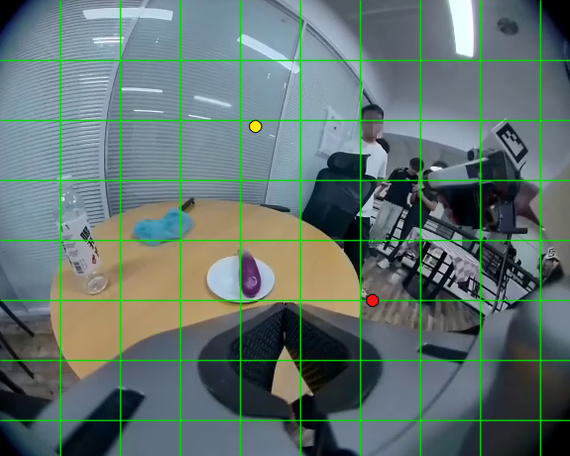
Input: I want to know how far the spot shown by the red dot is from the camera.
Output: Roughly 1311 millimetres
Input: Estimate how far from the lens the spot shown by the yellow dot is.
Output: Roughly 893 millimetres
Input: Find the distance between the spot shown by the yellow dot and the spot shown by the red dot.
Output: Roughly 1846 millimetres
